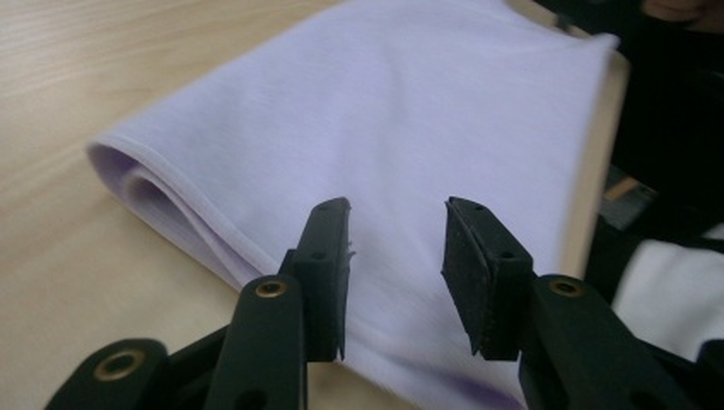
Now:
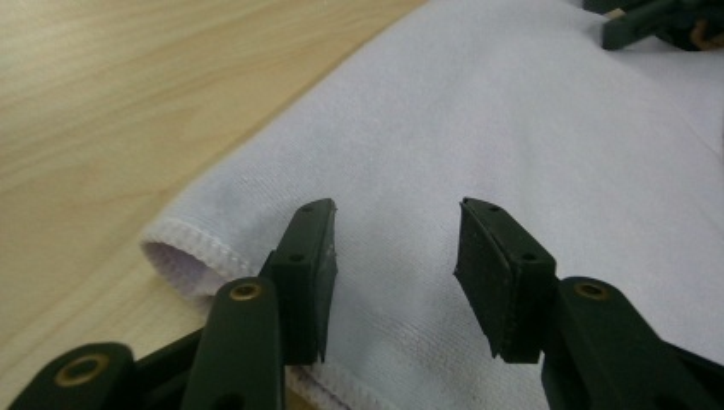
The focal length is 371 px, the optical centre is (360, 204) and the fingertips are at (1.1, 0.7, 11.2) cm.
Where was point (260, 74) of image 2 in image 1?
[216, 32]
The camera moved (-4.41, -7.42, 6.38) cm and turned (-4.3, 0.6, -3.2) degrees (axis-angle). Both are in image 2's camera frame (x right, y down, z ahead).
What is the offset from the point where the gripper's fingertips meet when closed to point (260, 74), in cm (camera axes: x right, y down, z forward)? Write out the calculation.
In image 1: (216, 32)
Lens distortion: small
With the camera's turn undone = (216, 32) rotated by (4.3, -0.6, 3.2) degrees = (217, -12)
Disparity in y = -12 − 74 = -86 px
Pixels from centre = -12 − 204 = -216 px
Depth = (focal length × move down − pixels from centre × move ahead) ÷ disparity = (371 × (-7.42) − (-216) × 6.38) ÷ (-86) = (-2752.82 − (-1378.08)) ÷ (-86) = -1374.74 ÷ (-86) = 16.0 cm
Right of the camera = (x − centre x) × depth ÷ focal length = (260 − 360) × 16.0 ÷ 371 = -4.3 cm
Down from the camera = (y − centre y) × depth ÷ focal length = (74 − 204) × 16.0 ÷ 371 = -5.6 cm
From the fingertips = (right, down, depth) − fingertips = (-4.3, -5.6, 16.0) − (1.1, 0.7, 11.2) = (-5.4, -6.3, 4.8) cm
Between the fingers? no
